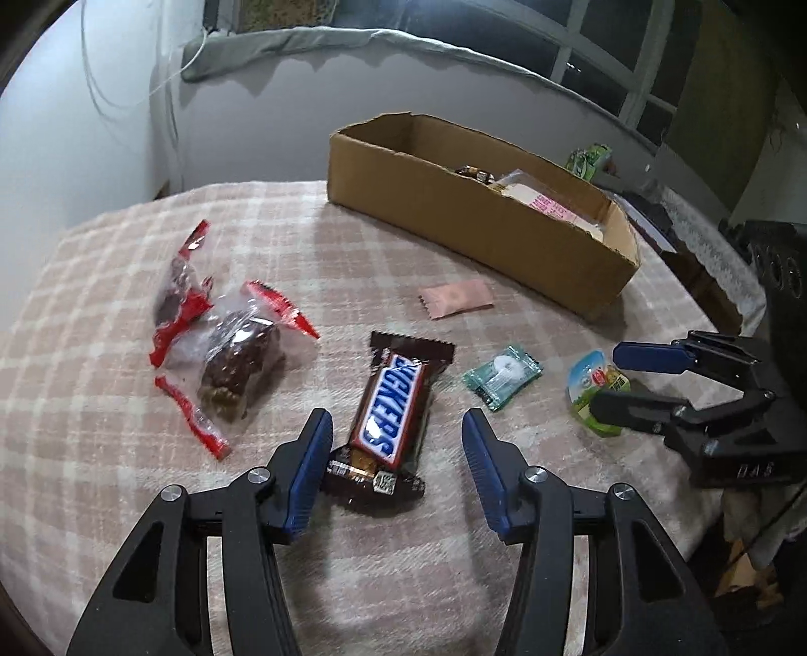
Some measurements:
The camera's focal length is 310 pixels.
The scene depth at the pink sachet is 19.3 cm.
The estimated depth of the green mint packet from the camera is 15.9 cm.
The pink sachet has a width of 2.1 cm.
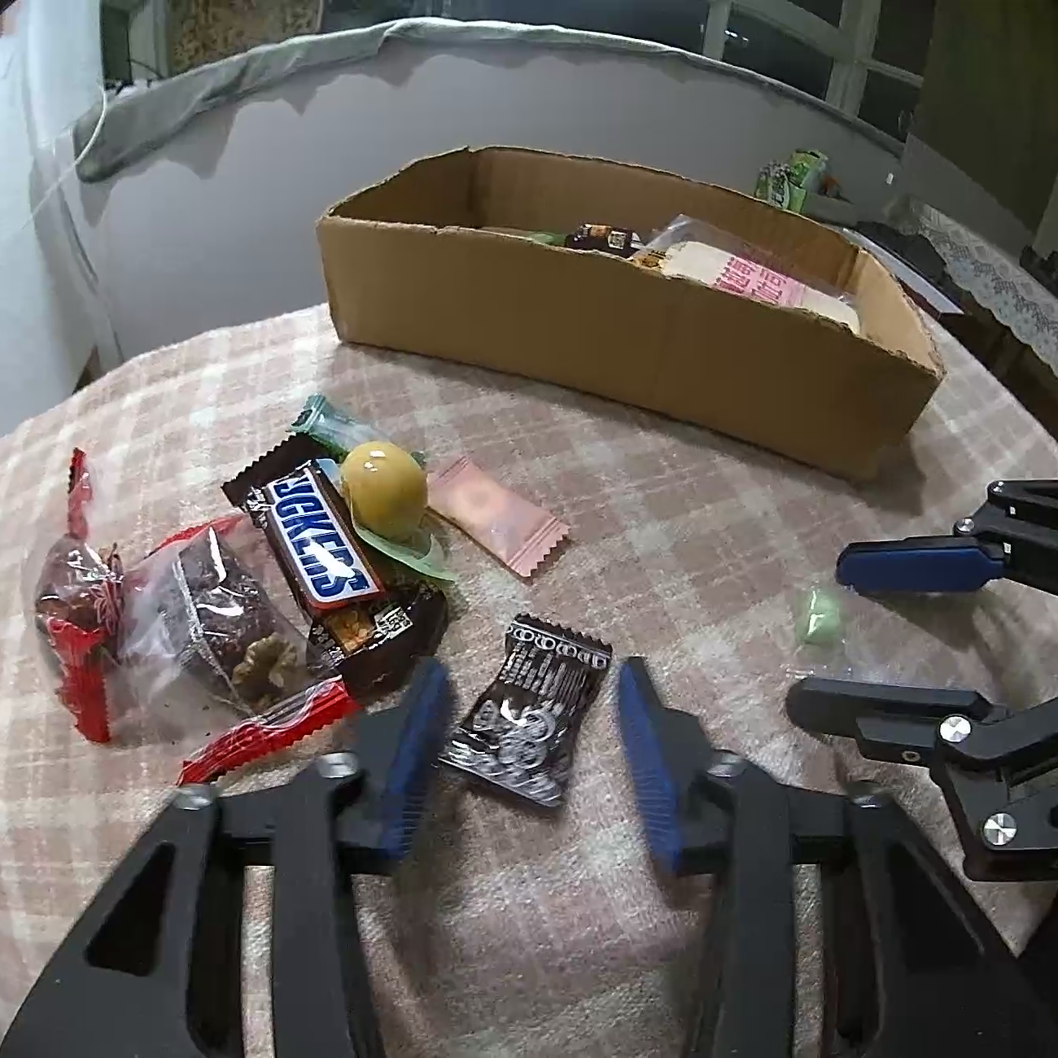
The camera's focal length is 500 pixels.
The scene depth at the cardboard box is 16.6 cm.
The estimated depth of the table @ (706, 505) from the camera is 16.6 cm.
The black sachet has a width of 2.5 cm.
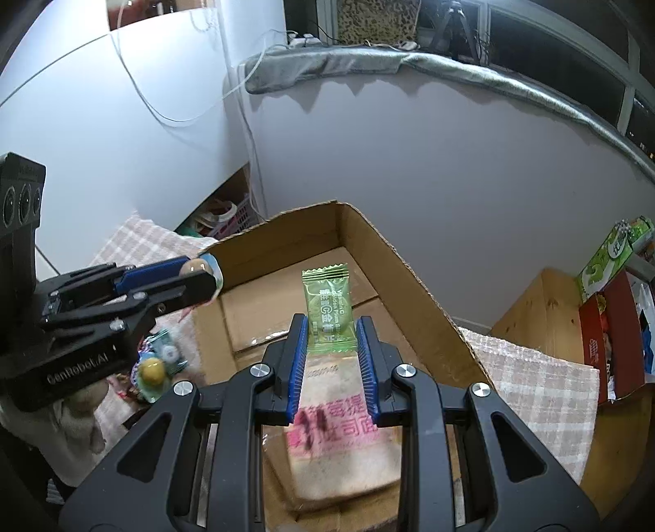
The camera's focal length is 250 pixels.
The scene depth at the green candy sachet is 12.3 cm.
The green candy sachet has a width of 2.2 cm.
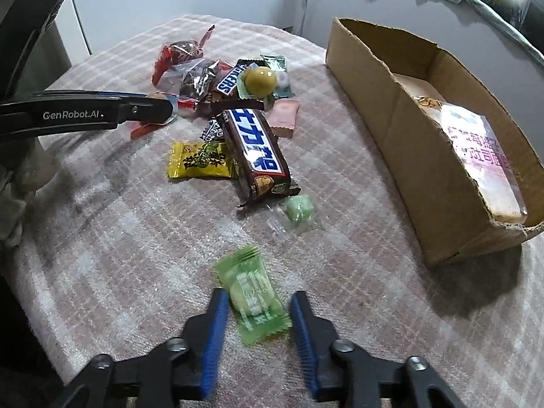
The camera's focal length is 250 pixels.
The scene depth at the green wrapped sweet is 12.2 cm.
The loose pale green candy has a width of 1.6 cm.
